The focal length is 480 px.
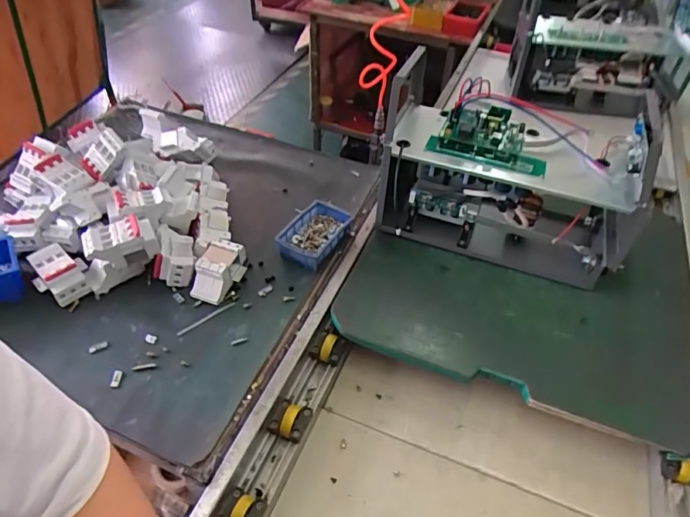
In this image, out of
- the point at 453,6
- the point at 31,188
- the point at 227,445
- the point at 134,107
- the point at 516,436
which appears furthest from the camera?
the point at 453,6

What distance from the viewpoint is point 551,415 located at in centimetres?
75.8

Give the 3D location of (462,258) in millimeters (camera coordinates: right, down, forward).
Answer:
(227, 1, 929)

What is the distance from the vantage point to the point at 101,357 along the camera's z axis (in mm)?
758

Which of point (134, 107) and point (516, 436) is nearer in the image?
point (516, 436)

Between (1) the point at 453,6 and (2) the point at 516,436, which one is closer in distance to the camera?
(2) the point at 516,436

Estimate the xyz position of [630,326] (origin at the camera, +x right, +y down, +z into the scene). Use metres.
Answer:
(0.485, 0.116, 0.814)

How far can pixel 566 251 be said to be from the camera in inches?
35.10

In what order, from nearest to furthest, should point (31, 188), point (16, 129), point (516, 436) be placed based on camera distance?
point (516, 436) < point (31, 188) < point (16, 129)

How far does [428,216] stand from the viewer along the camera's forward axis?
955 mm

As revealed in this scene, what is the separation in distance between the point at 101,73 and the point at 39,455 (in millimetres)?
2229

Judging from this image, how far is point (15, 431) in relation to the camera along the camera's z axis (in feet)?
0.93

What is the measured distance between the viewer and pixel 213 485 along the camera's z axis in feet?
2.07

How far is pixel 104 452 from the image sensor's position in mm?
336

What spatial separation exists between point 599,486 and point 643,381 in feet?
0.57

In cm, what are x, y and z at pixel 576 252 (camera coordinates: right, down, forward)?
(42.6, -1.1, 88.4)

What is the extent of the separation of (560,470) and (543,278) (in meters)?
0.34

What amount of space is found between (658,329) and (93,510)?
840 mm

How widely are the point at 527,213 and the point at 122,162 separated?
0.78 m

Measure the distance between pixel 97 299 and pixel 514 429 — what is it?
730mm

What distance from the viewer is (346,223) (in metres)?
0.94

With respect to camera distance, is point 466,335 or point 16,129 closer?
point 466,335

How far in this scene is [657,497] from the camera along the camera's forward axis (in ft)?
2.26
